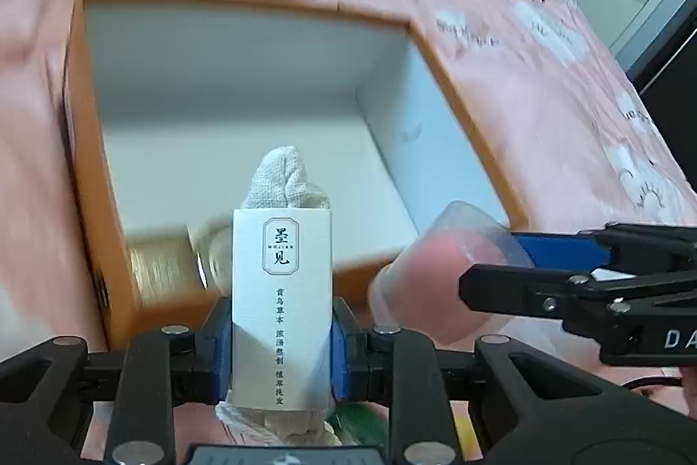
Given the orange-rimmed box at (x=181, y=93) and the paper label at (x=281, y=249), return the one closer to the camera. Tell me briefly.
That's the paper label.
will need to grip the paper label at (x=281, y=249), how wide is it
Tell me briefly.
roughly 2.7 centimetres
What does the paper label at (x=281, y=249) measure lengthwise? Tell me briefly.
About 5.6 centimetres.
